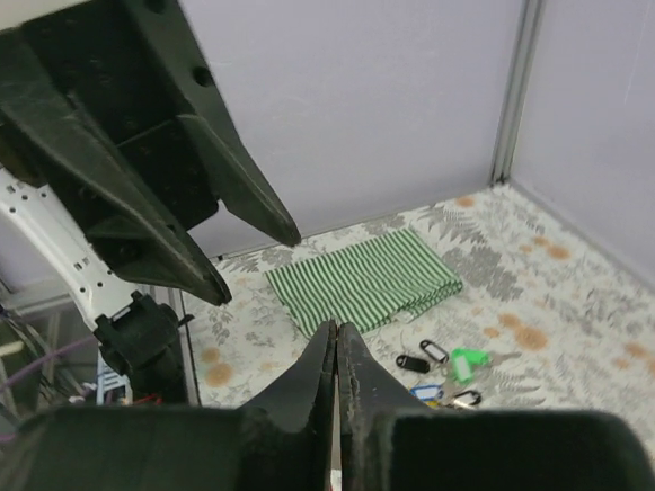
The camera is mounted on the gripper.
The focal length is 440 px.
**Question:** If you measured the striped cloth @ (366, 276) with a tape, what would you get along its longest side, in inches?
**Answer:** 10.7 in.

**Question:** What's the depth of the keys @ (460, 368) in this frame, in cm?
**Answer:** 58.9 cm.

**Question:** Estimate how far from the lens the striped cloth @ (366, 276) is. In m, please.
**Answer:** 0.741 m.

